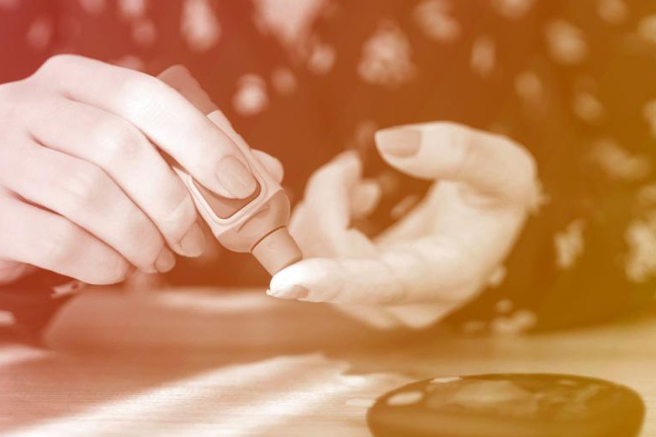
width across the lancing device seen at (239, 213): 0.026 metres.
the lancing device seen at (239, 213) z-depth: 0.399 metres.
